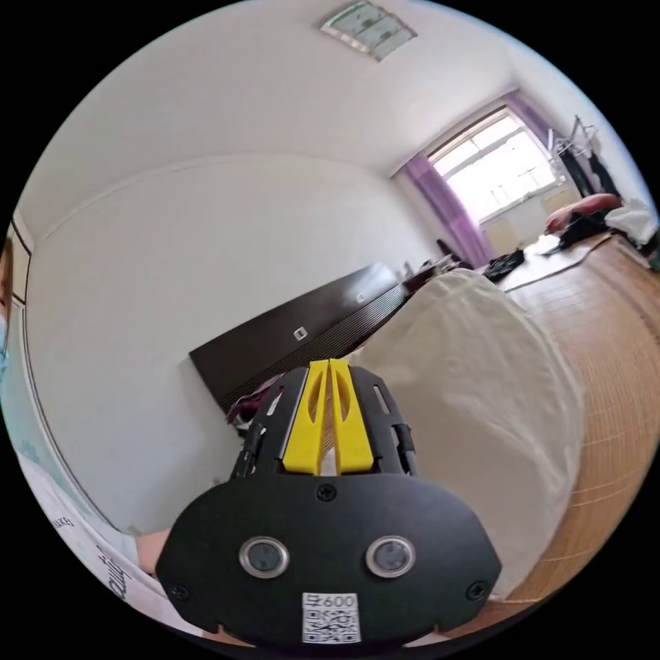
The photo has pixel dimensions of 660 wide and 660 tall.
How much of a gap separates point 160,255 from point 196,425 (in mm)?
1588

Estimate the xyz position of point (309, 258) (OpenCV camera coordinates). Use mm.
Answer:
(-185, -914, 2061)

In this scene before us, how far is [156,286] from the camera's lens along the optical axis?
129.5 cm

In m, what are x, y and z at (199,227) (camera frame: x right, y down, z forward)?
(-1.306, -1.166, 1.545)

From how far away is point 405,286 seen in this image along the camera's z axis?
2681 millimetres

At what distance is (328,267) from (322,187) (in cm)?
151.6

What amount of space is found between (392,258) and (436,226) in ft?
6.93

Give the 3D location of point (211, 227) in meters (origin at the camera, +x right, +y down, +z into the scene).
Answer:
(-1.195, -1.175, 1.605)

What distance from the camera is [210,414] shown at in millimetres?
1369

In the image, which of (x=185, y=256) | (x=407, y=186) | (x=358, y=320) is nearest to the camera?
(x=185, y=256)

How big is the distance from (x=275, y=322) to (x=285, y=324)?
96 millimetres

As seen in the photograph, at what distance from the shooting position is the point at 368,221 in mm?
2695

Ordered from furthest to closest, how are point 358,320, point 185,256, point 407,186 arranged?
1. point 407,186
2. point 358,320
3. point 185,256

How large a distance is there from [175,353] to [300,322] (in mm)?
1152

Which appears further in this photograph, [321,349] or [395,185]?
[395,185]

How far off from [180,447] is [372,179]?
5.17 meters

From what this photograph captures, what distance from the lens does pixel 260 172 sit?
6.497ft

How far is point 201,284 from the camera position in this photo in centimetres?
150.1

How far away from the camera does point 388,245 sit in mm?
2768

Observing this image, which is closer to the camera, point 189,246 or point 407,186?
point 189,246

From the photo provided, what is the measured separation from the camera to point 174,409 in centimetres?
123.7

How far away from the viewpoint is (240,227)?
1.76m

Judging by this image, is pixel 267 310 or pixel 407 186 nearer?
pixel 267 310
